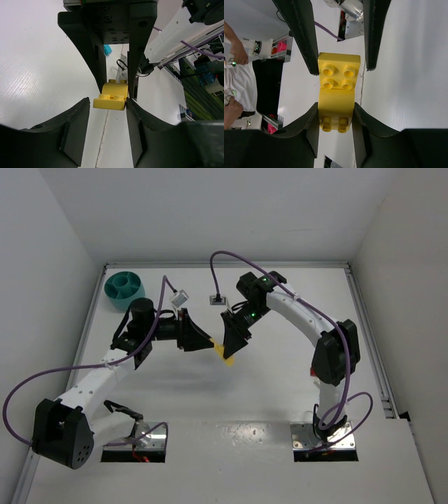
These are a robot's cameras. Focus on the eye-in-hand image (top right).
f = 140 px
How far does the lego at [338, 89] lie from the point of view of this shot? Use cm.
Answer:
12.2 centimetres
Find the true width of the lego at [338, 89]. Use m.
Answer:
0.031 metres
